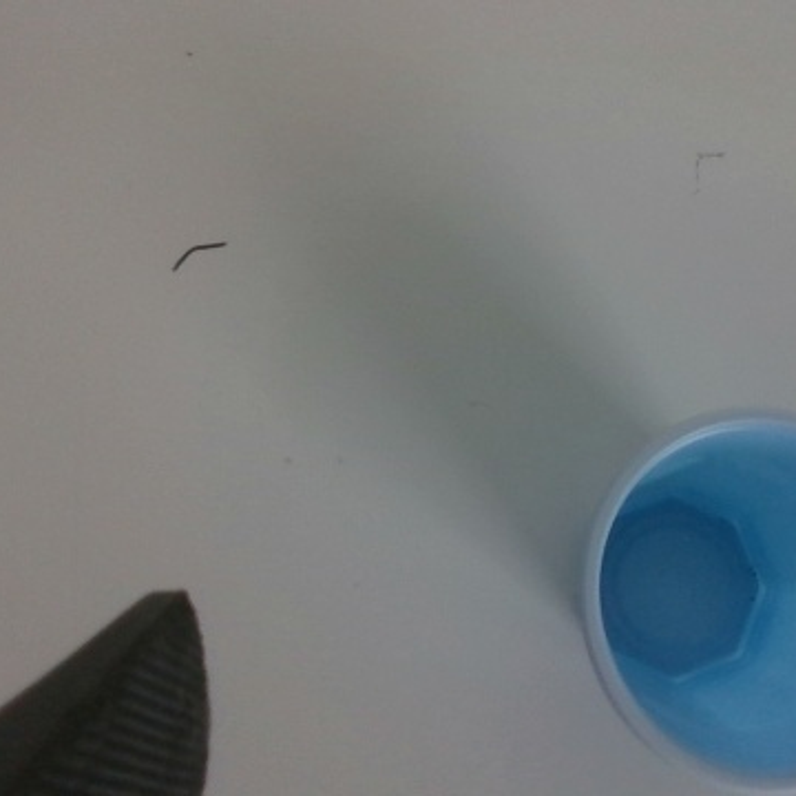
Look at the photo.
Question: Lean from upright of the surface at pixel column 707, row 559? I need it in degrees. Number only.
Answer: 88

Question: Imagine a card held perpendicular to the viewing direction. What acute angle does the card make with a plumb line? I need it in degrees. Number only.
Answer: 77

